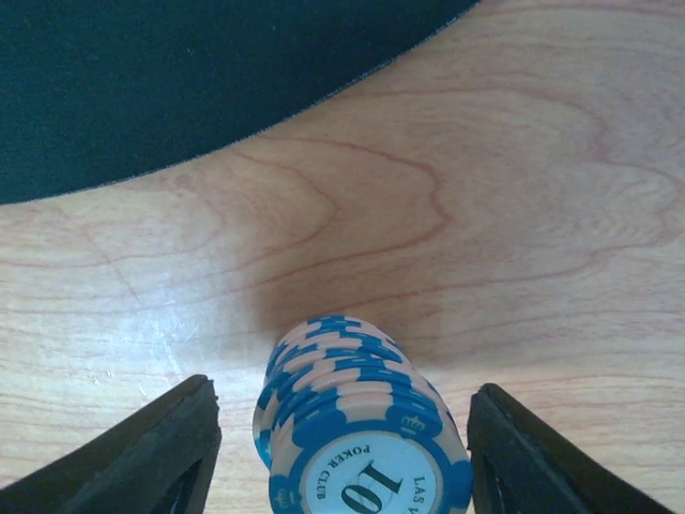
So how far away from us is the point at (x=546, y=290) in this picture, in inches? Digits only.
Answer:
4.5
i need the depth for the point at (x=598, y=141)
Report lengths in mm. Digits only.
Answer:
103
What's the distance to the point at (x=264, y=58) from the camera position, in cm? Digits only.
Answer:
9.6
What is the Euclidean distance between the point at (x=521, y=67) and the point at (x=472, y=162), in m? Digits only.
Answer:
0.024
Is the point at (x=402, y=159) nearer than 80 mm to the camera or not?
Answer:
no
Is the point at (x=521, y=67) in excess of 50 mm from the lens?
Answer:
yes
